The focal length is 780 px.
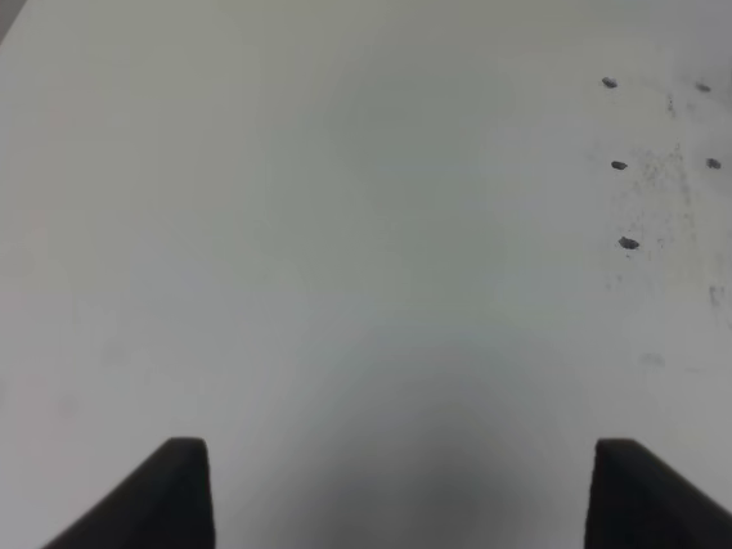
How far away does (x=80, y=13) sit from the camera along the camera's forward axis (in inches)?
21.86

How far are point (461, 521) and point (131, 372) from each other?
17.4 cm

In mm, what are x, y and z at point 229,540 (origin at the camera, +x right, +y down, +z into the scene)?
(-19, 37, 108)

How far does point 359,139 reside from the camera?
19.37 inches

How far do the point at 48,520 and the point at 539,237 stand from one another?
292 millimetres

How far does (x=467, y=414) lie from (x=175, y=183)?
0.22 m

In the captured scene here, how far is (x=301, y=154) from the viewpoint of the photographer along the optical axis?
482 mm

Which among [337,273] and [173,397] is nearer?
[173,397]

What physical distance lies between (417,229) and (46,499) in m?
0.23

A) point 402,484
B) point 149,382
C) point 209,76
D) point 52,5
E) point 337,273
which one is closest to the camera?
point 402,484

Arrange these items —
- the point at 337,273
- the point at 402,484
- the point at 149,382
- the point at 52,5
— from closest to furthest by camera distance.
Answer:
the point at 402,484 < the point at 149,382 < the point at 337,273 < the point at 52,5

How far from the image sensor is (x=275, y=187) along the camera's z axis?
46.5 cm

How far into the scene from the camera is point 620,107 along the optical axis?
0.52 meters

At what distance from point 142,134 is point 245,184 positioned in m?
0.08

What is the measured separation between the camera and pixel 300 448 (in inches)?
14.54

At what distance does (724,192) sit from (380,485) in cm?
28.7

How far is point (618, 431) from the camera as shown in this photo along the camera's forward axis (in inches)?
15.04

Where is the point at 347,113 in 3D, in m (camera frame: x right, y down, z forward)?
(-0.012, -0.104, 0.505)

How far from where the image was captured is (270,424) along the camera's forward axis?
376mm

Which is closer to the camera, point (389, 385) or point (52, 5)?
point (389, 385)

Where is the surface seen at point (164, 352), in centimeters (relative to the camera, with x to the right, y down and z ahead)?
(-10.1, 3.9, 39.6)

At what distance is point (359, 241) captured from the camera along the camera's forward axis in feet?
1.46

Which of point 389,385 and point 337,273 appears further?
point 337,273
